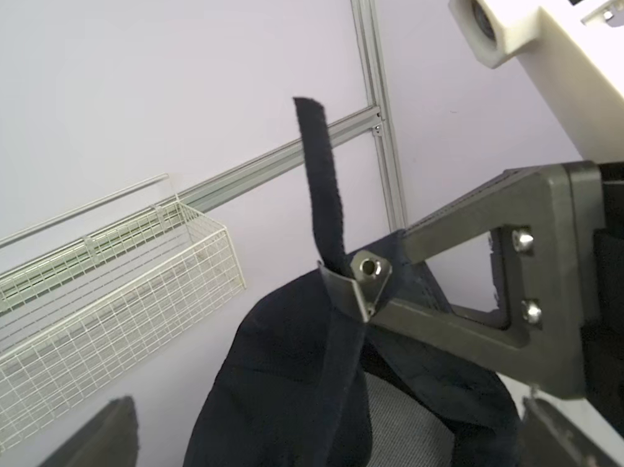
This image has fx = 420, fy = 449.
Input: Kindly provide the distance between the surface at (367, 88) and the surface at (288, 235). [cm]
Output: approximately 31.6 centimetres
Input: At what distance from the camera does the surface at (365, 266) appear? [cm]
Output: approximately 14.5 centimetres
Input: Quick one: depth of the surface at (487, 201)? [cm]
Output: approximately 13.0 centimetres
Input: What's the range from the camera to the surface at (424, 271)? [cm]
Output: approximately 15.1 centimetres
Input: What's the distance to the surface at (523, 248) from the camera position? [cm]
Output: approximately 12.7 centimetres
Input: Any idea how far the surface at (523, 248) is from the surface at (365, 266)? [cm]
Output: approximately 5.0 centimetres
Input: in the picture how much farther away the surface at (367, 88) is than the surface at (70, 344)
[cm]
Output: approximately 24.4 centimetres
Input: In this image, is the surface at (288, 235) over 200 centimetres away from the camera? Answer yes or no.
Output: no
